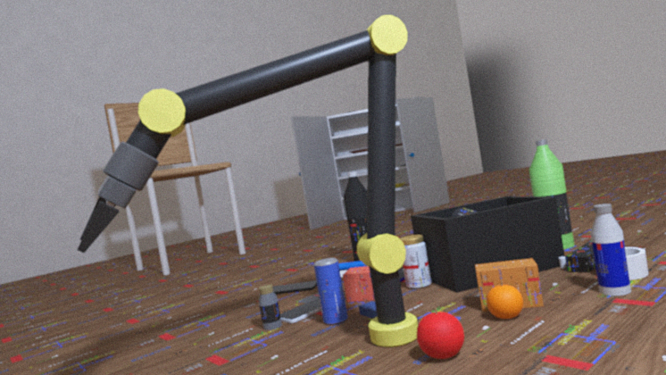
How much distance separates the camera from the phone at (295, 287), in centimeters? A rough figure will do.
Answer:
134
Report the depth value at the box at (511, 277). Measure in centimeters. A rough figure will do.
Answer:
88
When you look at this photo, can you tell me which of the two, the can at (330, 291) or point (306, 229), is positioned farther away from the camera that took it?
Answer:
point (306, 229)
Which object, point (425, 241) or point (552, 297), has more distance to the camera?
Answer:
point (425, 241)
From the viewpoint of this shot, is point (389, 300) under 110 cm away? Answer yes or no.
Answer:
yes
Estimate depth: point (113, 127). Measure in centimeters. A rough figure will do.
Answer:
232
